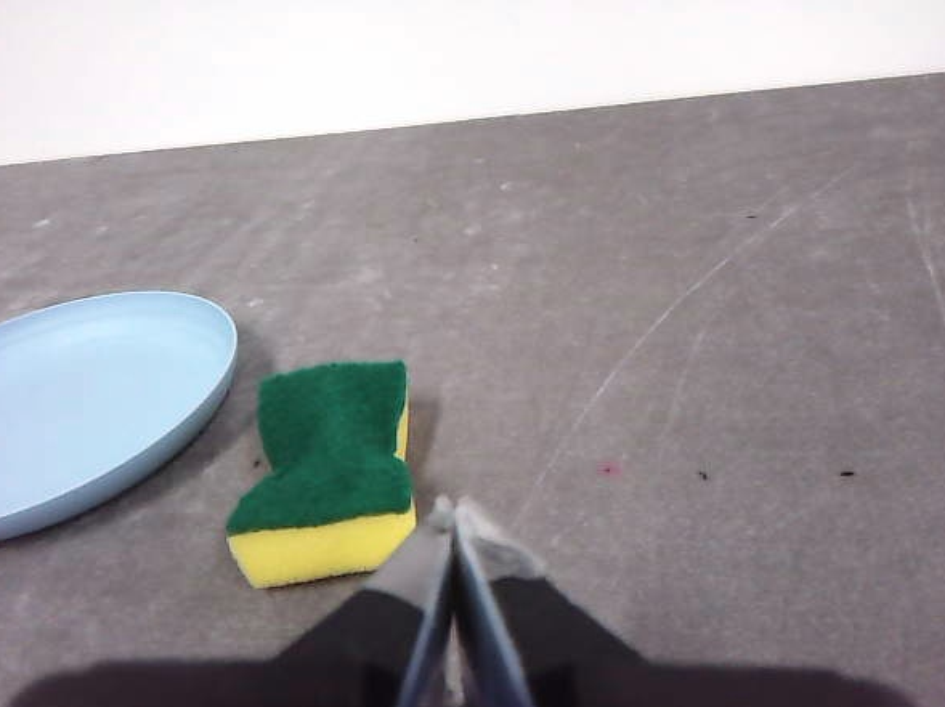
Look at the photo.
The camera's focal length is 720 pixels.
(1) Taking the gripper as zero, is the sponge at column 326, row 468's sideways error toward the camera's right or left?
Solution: left
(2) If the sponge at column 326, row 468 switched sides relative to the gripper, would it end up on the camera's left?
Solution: no
